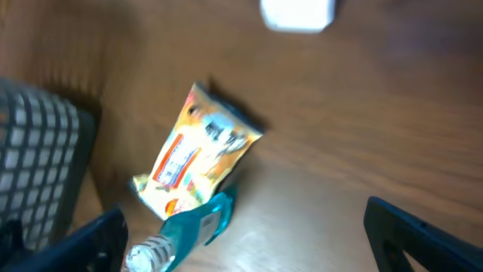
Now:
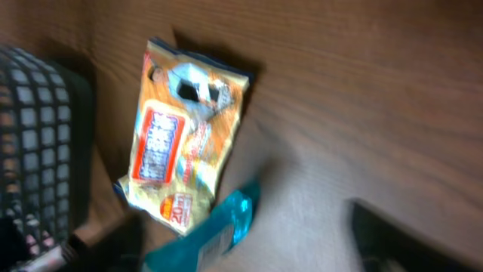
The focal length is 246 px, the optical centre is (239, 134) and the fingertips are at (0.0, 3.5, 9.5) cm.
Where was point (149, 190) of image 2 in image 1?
[161, 191]
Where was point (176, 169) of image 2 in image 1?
[184, 180]
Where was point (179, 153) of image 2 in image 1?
[189, 169]
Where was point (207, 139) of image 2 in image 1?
[213, 165]
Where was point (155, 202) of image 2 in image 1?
[162, 202]
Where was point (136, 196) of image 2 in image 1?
[149, 194]
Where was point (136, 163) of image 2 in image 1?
[159, 168]
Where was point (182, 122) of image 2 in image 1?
[200, 149]
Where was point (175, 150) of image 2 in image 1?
[187, 167]
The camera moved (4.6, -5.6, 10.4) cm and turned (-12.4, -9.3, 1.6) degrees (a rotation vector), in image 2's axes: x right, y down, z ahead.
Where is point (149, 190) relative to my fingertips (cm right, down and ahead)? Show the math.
In image 1: (161, 191)
Lens distortion: small
Without the rotation = (161, 191) rotated by (12.4, 9.3, -1.6) degrees = (205, 137)
Shift in x = 205 - 149 = 56 px
Pixels from centre = 205 - 239 = -34 px
Depth = (focal length × move right - pixels from centre × move ahead) / shift = (246 × 4.6 - (-34) × 10.4) / 56 = (1131.6 - (-353.6)) / 56 = 1485.2 / 56 = 26.5 cm
Right of the camera = (x - centre x) × depth / focal length = (149 - 239) × 26.5 / 246 = -9.7 cm
Down from the camera = (y - centre y) × depth / focal length = (190 - 134) × 26.5 / 246 = 6.0 cm
Offset = (right, down, depth) - fingertips = (-9.7, 6.0, 26.5) - (0.0, 3.5, 9.5) = (-9.7, 2.5, 17.0) cm
Between the fingers? no
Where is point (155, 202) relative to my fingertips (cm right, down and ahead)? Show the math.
In image 1: (162, 202)
Lens distortion: small
Without the rotation = (162, 202) rotated by (12.4, 9.3, -1.6) degrees = (207, 147)
Shift in y = 147 - 202 = -55 px
Pixels from centre = 147 - 134 = 13 px
Depth = (focal length × move down - pixels from centre × move ahead) / shift = (246 × (-5.6) - 13 × 10.4) / (-55) = (-1377.6 - 135.2) / (-55) = -1512.8 / (-55) = 27.5 cm
Right of the camera = (x - centre x) × depth / focal length = (155 - 239) × 27.5 / 246 = -9.4 cm
Down from the camera = (y - centre y) × depth / focal length = (202 - 134) × 27.5 / 246 = 7.6 cm
Offset = (right, down, depth) - fingertips = (-9.4, 7.6, 27.5) - (0.0, 3.5, 9.5) = (-9.4, 4.1, 18.0) cm
Between the fingers? no
